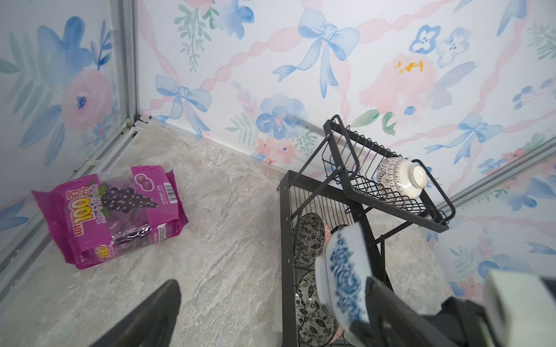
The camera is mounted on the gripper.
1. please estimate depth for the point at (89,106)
15.9 inches
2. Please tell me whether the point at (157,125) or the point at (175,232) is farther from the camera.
The point at (157,125)
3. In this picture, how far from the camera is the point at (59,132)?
13.6 inches
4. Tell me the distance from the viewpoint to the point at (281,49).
18.0 inches
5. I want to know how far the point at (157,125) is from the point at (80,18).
9.7 inches
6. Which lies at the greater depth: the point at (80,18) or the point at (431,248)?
The point at (431,248)
